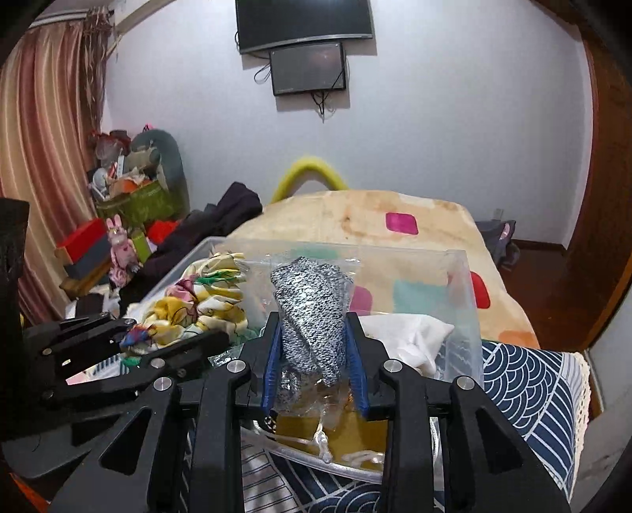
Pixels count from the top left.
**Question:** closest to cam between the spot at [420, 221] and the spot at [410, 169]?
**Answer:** the spot at [420, 221]

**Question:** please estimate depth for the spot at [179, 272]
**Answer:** 8.5 inches

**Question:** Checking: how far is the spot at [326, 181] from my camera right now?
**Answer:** 54.9 inches

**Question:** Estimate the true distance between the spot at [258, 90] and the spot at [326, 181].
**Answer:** 27.3 inches

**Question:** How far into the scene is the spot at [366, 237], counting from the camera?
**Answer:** 21.6 inches

